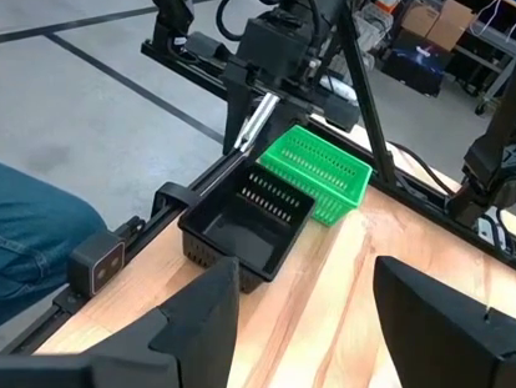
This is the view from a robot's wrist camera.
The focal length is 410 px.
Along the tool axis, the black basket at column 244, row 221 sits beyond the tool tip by 36.9 cm.
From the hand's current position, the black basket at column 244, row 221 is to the left.
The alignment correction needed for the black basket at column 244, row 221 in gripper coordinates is 3.8 cm to the left and 14.4 cm down.
